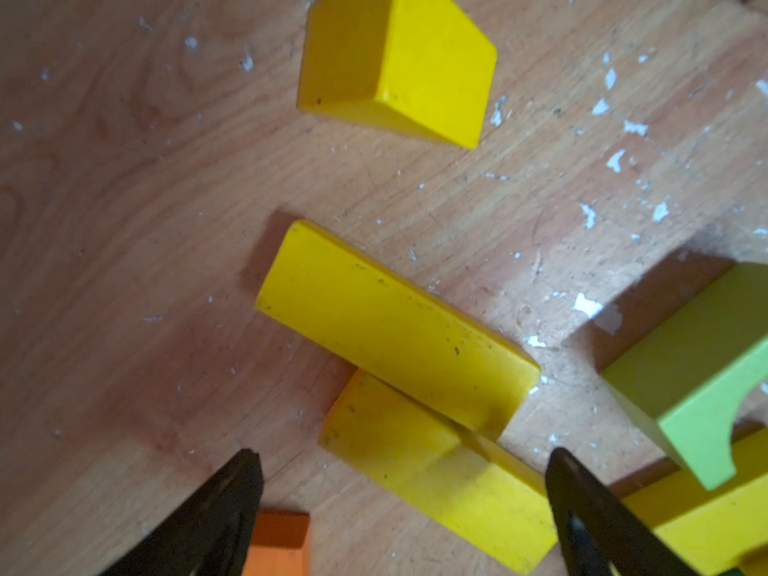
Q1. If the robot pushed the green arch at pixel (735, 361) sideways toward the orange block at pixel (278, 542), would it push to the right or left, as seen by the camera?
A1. left

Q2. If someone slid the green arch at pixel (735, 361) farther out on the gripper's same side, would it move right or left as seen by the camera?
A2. right

